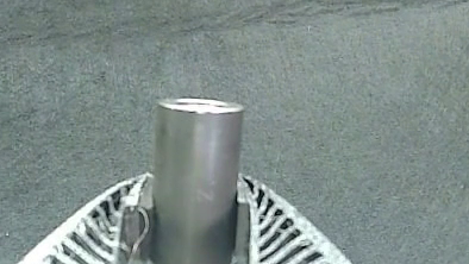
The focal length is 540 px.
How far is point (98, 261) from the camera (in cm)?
9.8
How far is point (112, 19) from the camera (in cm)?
31.7
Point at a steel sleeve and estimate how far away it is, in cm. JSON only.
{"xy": [198, 171], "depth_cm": 11.5}
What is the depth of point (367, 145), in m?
0.312
